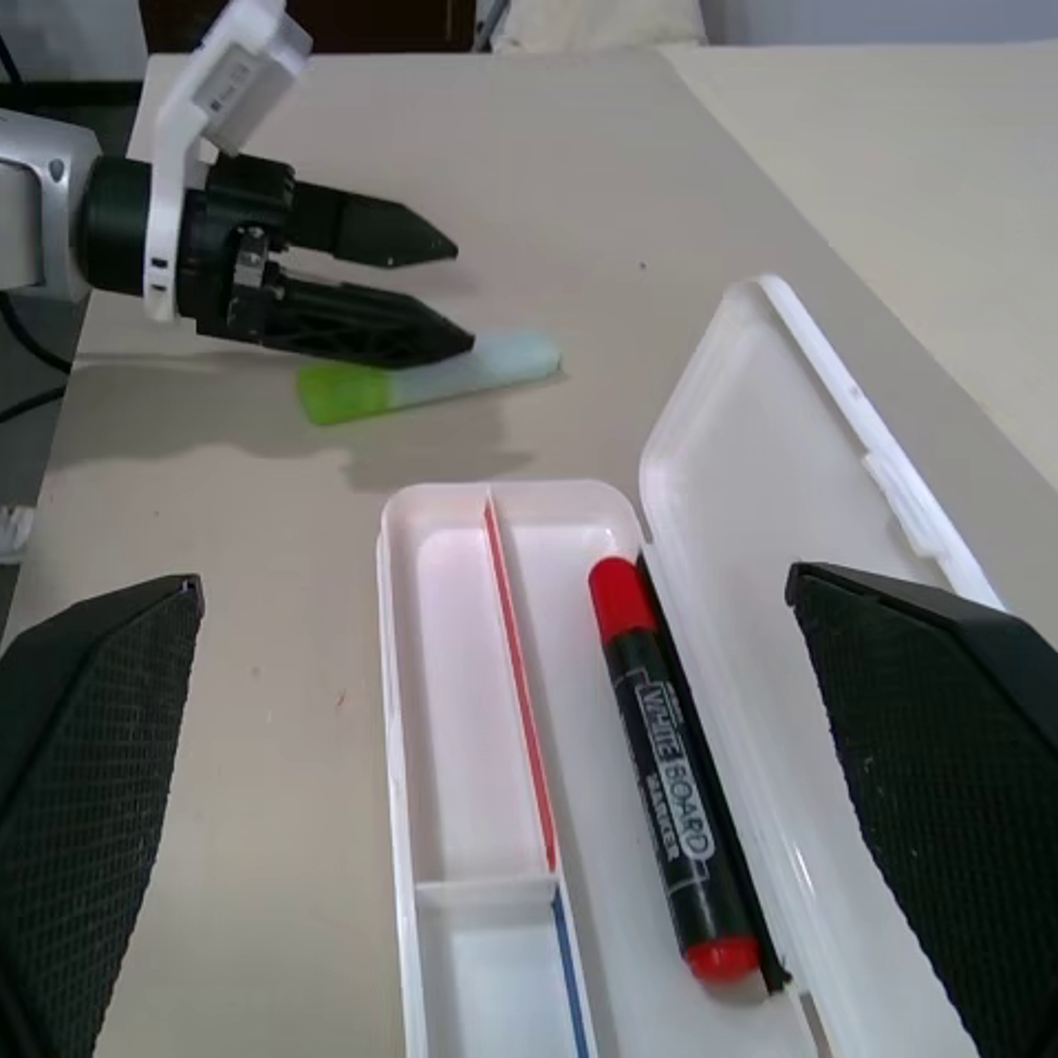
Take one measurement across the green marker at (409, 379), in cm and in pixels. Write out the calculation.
Real size ≈ 11.4 cm
Edge pixels: (301, 399), (559, 353)
Apparent size = sqrt((559 - 301)^2 + (399 - 353)^2) = 262 px
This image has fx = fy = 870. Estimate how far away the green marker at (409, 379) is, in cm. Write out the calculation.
Depth = focal length * real size / apparent size = 870 * 11.4 / 262 = 37.9 cm
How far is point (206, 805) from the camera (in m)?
0.242
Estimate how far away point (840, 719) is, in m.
0.092
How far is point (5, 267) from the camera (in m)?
0.303
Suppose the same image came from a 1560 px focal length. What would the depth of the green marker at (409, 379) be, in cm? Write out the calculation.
Depth = focal length * real size / apparent size = 1560 * 11.4 / 262 = 67.9 cm
